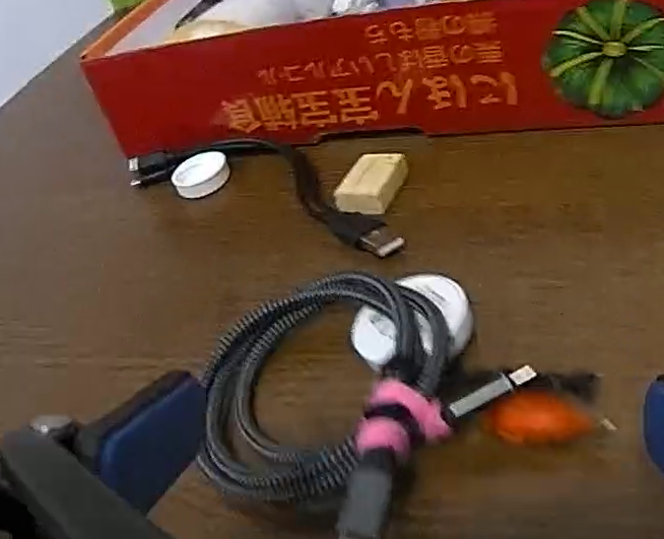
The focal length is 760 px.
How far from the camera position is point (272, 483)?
0.220 metres

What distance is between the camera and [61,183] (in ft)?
1.500

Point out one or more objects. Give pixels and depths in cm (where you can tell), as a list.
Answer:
- coiled braided cable (305, 386)
- beige block (371, 180): 32.4 cm
- white cap (200, 175): 38.2 cm
- white round case (446, 297): 24.6 cm
- black USB cable (325, 203)
- red cardboard box (396, 81): 33.8 cm

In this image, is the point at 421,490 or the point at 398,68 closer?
the point at 421,490

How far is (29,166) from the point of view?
0.494m

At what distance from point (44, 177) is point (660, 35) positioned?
382 mm

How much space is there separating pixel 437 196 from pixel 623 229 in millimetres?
84

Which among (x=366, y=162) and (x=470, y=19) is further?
(x=366, y=162)

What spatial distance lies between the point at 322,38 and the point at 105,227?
0.155m

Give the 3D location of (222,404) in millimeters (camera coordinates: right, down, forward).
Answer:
(-38, 47, 259)

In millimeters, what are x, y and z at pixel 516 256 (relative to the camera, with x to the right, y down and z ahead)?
(68, -5, 275)

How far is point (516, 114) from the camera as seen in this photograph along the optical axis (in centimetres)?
32.9

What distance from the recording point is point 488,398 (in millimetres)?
211

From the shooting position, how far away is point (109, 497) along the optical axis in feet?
0.250

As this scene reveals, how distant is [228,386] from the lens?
10.41 inches

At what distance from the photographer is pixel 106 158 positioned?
1.517 ft

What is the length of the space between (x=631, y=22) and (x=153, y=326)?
0.768 ft

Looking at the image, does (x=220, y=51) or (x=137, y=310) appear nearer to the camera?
(x=137, y=310)
